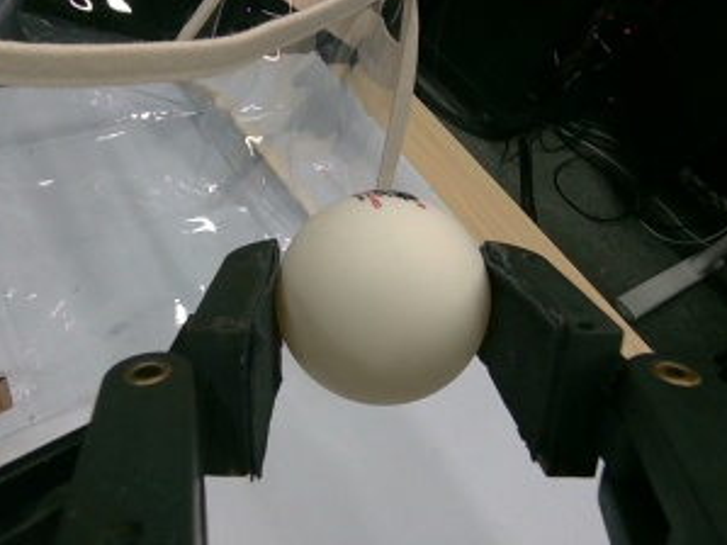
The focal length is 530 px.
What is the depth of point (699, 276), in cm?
143.2
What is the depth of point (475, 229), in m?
0.465
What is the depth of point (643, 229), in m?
1.543
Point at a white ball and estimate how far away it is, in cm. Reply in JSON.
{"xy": [346, 305], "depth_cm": 7.8}
